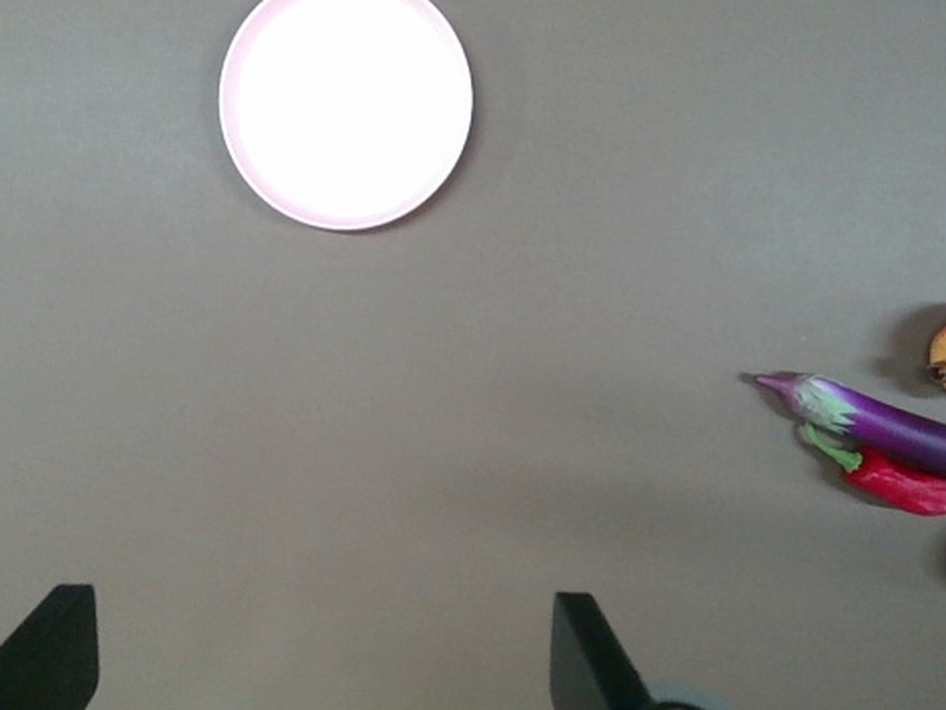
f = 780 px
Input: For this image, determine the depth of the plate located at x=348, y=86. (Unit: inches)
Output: 24.3 inches
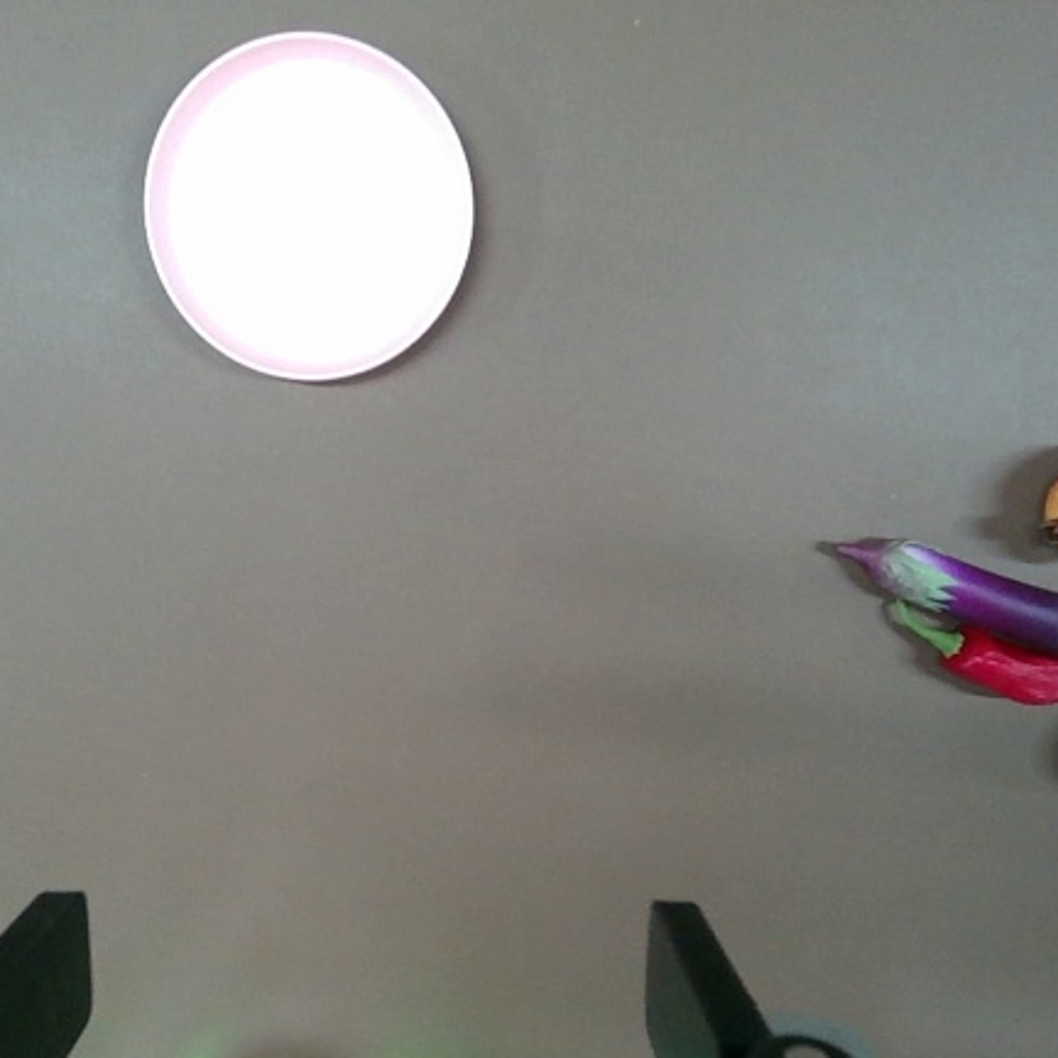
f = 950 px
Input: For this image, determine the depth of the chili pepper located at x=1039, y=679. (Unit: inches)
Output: 24.7 inches
